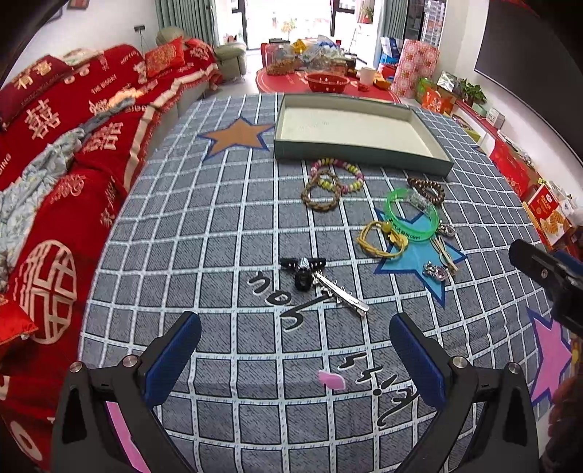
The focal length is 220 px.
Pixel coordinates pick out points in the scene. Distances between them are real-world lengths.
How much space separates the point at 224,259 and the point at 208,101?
0.480 meters

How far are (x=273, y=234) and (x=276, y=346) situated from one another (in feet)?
0.378

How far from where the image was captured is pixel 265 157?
312 mm

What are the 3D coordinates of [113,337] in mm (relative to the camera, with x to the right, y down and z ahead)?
(-197, 96, 171)

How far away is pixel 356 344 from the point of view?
17.9 centimetres

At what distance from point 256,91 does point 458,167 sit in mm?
2163

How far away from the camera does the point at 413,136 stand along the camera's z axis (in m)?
0.368

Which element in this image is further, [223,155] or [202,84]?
[202,84]

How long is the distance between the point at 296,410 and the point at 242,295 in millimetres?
115

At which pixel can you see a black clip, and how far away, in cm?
[303,271], 19.8 cm

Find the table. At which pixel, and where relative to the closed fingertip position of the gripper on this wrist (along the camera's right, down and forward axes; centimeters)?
(182,226), offset (-13.4, -6.2, 11.6)

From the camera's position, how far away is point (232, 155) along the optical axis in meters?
0.316

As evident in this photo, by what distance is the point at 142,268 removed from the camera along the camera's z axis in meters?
0.217

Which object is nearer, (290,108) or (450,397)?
(450,397)

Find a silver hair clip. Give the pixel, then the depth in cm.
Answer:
(341, 295), 19.6 cm

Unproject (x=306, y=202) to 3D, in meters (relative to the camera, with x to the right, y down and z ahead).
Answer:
(0.014, -0.055, 0.260)

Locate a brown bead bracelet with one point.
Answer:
[426,189]

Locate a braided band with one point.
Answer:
[321,197]

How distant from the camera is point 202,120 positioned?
39.6cm

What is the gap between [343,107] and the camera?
0.403 meters

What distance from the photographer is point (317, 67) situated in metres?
0.935

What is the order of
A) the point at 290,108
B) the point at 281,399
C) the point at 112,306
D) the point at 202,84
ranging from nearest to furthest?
1. the point at 281,399
2. the point at 112,306
3. the point at 290,108
4. the point at 202,84

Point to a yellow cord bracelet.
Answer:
[379,238]
